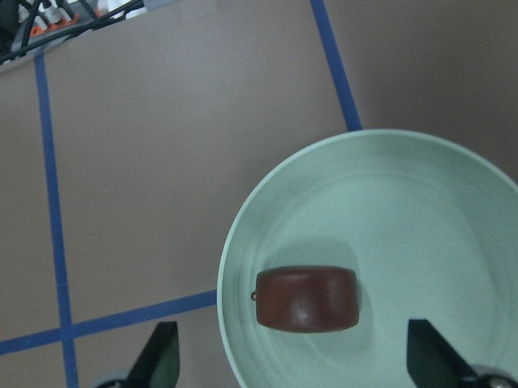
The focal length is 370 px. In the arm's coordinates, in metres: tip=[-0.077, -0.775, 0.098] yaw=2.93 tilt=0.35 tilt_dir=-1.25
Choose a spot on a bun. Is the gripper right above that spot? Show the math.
Bun: at (307, 299)
Going straight down, the gripper lands at: (301, 314)
Gap right in the picture ≈ 0.004 m
Gap up in the picture ≈ 0.008 m
Picture right, in the arm's axes = (cos(yaw), sin(yaw)) = (cos(2.93), sin(2.93)) = (-0.978, 0.210)
Picture up, in the arm's axes = (-sin(yaw), cos(yaw)) = (-0.210, -0.978)
Move = gap right · picture right + gap up · picture up = 0.004 · (-0.978, 0.210) + 0.008 · (-0.210, -0.978) = (-0.006, -0.007) m
New position = tip + move = (-0.077, -0.775) + (-0.006, -0.007) = (-0.083, -0.782) m
Distance to move = √((-0.006)² + (-0.007)²) = 0.009 m
Lined up (within 0.02 m)? 0.009 < 0.02, so yes
